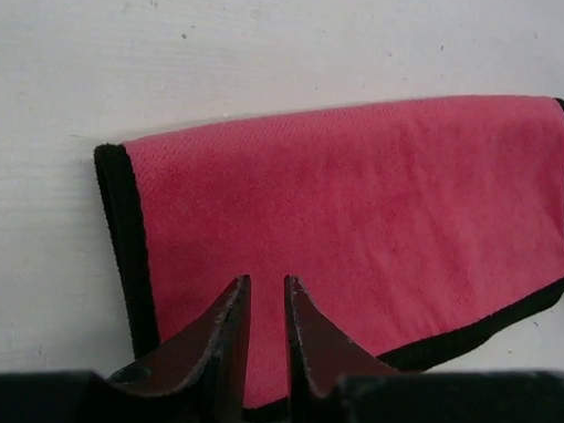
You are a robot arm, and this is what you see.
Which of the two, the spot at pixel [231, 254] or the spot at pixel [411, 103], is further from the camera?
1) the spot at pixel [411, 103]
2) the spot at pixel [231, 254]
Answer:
1
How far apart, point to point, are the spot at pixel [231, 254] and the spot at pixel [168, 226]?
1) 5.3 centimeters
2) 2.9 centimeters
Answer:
2
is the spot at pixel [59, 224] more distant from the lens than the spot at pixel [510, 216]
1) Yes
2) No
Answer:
2
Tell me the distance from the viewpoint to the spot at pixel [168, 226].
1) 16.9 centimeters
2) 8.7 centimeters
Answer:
1
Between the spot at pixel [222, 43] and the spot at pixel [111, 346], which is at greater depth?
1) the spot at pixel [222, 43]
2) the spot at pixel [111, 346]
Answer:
1
